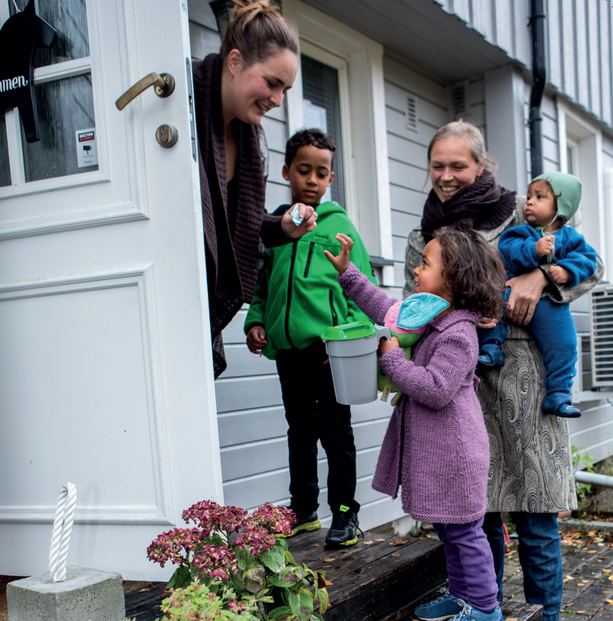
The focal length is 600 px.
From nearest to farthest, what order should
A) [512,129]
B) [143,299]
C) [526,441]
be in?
[143,299], [526,441], [512,129]

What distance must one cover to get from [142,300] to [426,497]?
99cm

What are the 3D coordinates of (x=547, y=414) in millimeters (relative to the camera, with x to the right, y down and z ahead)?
(816, 352, 2021)

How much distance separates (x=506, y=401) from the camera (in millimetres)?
2051

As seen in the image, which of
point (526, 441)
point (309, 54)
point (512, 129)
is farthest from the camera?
point (512, 129)

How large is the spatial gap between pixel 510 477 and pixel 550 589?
0.39 meters

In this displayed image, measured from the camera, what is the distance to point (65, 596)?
4.32 ft

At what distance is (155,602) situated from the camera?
1.73m

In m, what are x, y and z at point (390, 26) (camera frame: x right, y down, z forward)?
(0.53, -1.80, 3.79)

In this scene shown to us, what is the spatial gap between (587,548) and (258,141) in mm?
3239

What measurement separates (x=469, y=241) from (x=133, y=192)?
1012 mm

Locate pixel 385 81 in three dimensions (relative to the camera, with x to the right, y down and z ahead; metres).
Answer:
(0.54, -1.56, 4.06)

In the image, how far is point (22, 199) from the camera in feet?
6.07

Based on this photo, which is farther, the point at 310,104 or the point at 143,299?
the point at 310,104

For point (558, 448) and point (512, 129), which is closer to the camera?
point (558, 448)

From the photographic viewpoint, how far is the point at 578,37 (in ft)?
17.6

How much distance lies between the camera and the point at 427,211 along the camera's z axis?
7.24ft

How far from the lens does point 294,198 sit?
2.46 metres

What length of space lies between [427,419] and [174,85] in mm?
1199

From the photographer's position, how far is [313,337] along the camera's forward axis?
7.15 ft

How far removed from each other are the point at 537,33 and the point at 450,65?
743mm

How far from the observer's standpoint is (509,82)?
14.7 feet

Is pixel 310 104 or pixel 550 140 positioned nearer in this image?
pixel 310 104
